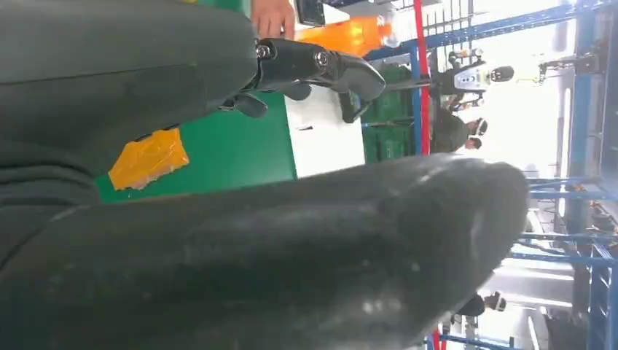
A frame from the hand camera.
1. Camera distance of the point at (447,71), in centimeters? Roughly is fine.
341 cm
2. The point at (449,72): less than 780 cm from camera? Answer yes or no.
yes
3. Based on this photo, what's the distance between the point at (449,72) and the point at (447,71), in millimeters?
25 mm
